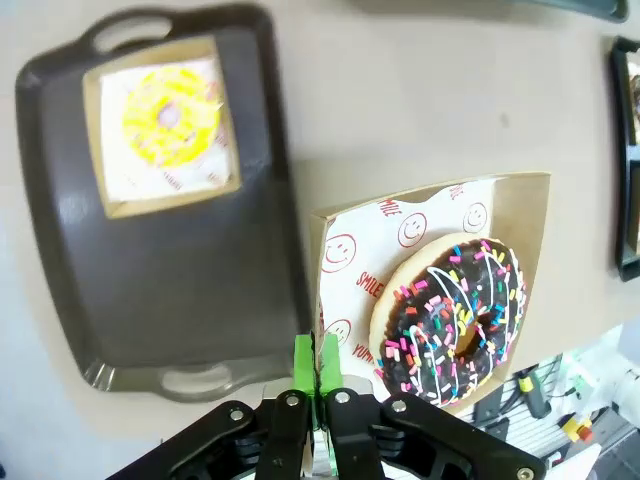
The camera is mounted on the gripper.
Depth comparison of the surface at (489, 444) and the surface at (24, 149): the farther is the surface at (24, 149).
The z-distance from the camera to the surface at (151, 28) is 28.9 cm.
Measured from the camera, the surface at (579, 119) is 38.0 cm away.
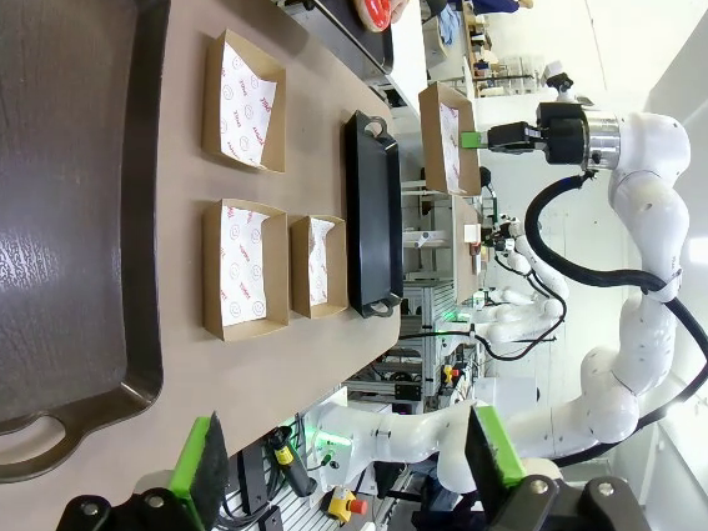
Depth comparison of the surface at (669, 18) and the surface at (226, 121): the farther is the surface at (669, 18).
The z-distance from the camera to the surface at (704, 287) is 256.9 cm.
Measured from the camera, the surface at (397, 436) is 95.9 cm away.
